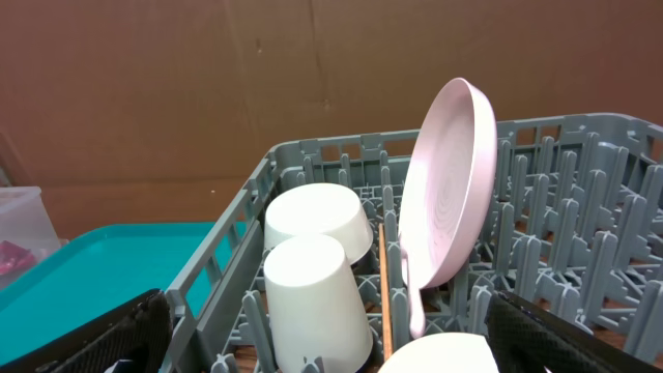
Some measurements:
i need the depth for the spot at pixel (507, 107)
21.4 inches
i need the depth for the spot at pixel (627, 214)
12.7 inches
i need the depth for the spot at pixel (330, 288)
8.5 inches
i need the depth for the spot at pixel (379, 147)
20.1 inches
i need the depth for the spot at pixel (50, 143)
30.2 inches
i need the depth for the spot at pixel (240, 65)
23.5 inches
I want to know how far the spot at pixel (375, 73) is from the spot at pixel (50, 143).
29.7 inches
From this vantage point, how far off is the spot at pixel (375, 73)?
22.0 inches
